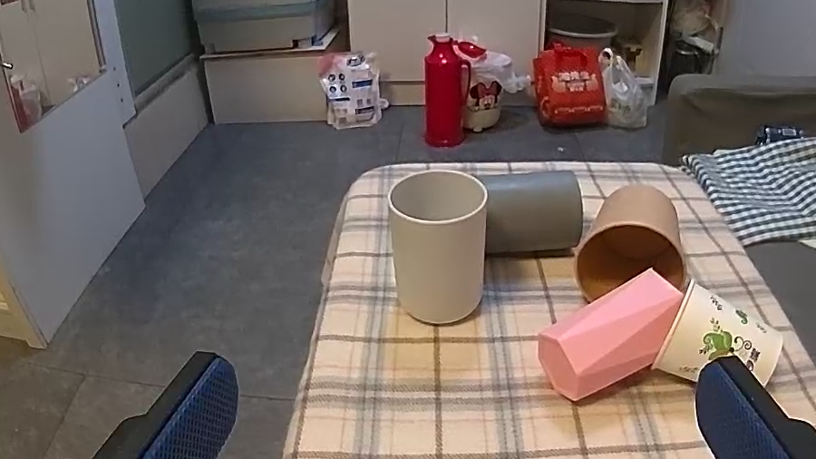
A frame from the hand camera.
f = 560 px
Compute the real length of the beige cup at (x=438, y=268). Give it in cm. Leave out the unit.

11.8

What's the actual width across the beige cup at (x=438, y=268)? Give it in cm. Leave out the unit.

6.7

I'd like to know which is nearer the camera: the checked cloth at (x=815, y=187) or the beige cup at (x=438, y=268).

beige cup

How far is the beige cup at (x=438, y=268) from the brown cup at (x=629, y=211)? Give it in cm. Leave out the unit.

15.6

